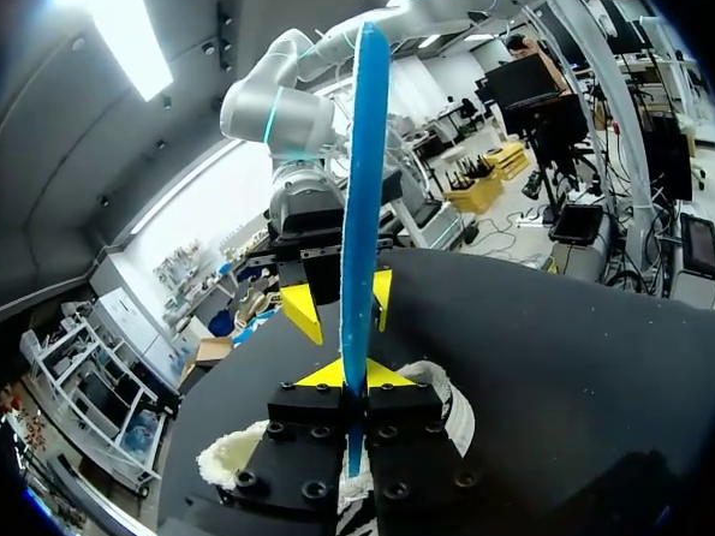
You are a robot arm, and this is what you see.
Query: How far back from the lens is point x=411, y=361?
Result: 235 millimeters, roughly.
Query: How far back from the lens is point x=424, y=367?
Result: 165 millimeters, roughly.
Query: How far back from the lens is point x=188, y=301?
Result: 3693 millimeters, roughly.
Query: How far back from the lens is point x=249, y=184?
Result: 4182 millimeters, roughly.
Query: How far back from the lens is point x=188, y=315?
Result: 3677 millimeters, roughly.
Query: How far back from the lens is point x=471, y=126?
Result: 5088 millimeters, roughly.
